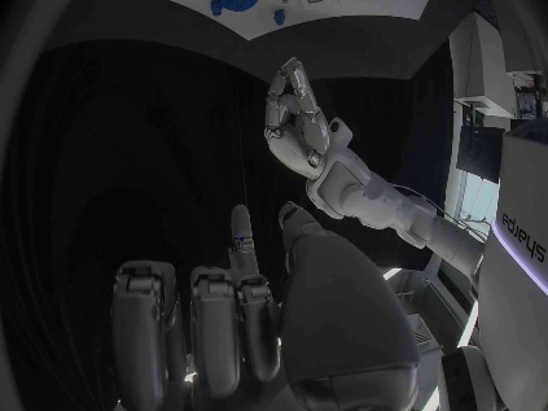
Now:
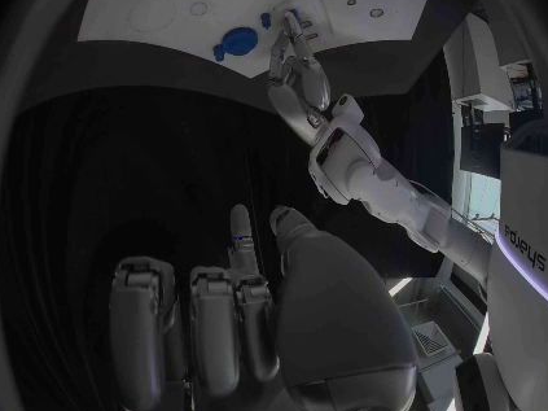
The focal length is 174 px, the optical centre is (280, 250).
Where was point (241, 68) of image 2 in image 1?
[239, 26]
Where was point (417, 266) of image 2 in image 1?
[406, 258]
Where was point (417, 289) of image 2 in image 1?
[404, 281]
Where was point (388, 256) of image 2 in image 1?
[377, 243]
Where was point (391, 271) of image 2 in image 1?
[382, 261]
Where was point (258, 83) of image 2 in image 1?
[256, 47]
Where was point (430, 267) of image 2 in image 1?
[419, 260]
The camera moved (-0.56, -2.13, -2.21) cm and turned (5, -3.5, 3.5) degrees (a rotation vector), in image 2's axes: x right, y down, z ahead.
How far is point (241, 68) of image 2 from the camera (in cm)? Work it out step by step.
Match in image 1: (239, 26)
Lens distortion: too large to triangulate
Depth ≈ 30.8 cm
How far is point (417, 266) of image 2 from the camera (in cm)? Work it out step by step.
Match in image 1: (406, 258)
Lens distortion: too large to triangulate
Depth ≈ 126.0 cm
